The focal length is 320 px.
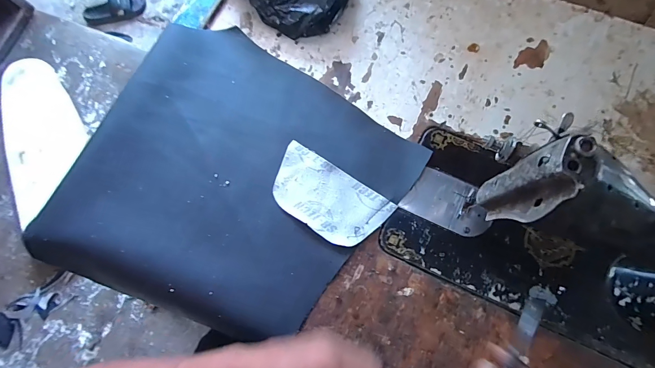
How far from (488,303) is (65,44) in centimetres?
168.4

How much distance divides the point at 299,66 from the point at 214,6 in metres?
0.160

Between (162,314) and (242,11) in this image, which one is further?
(162,314)

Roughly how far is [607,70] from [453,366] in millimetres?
428

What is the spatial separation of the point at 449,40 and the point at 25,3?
1800mm

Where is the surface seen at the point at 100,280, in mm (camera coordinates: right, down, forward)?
(-272, 115, 388)

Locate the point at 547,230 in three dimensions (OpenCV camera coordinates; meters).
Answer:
(0.267, 0.056, 0.392)

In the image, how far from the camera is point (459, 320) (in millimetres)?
371

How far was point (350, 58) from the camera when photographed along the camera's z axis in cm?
45.8

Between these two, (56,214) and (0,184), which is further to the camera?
(0,184)

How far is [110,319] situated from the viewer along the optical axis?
104.8 centimetres

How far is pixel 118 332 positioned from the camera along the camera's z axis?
3.379 ft

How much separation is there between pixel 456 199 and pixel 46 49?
1.726m

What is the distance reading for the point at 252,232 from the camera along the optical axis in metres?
0.400

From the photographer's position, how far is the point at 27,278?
1062 mm

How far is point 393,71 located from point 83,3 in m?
1.765

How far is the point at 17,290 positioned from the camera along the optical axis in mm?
1058

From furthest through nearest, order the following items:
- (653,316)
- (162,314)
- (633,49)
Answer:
(162,314) > (633,49) > (653,316)

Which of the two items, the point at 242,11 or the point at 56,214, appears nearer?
the point at 56,214

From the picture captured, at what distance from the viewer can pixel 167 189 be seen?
1.351 feet

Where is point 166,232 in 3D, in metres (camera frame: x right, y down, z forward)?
(-0.199, 0.060, 0.400)

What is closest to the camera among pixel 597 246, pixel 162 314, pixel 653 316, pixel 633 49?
pixel 653 316

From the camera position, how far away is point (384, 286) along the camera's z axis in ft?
1.259
